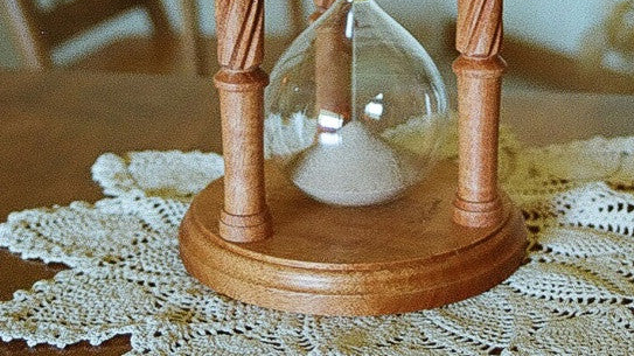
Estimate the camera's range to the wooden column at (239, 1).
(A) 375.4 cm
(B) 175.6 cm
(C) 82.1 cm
(C)

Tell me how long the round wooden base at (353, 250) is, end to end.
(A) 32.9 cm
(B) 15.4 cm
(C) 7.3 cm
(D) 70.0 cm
(B)

